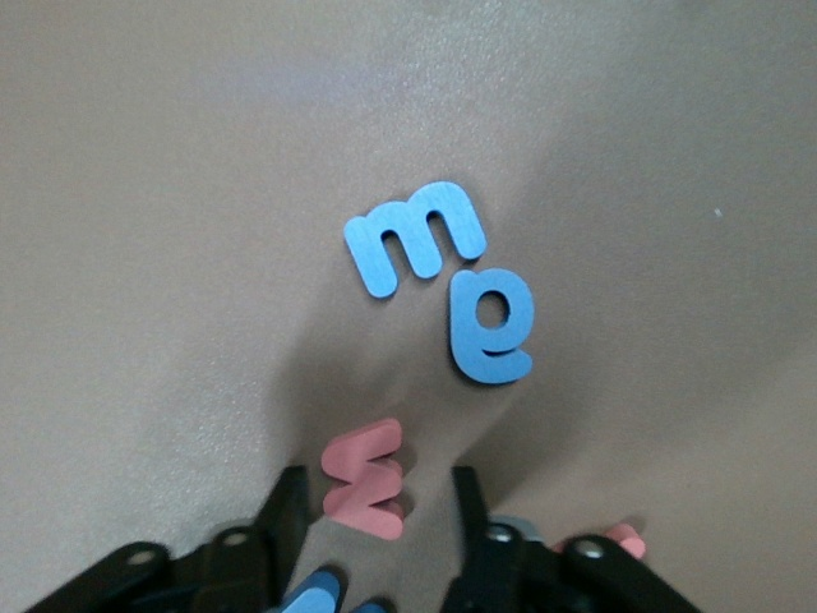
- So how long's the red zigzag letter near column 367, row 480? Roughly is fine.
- about 3 cm
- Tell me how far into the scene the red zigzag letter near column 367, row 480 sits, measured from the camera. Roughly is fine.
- about 15 cm
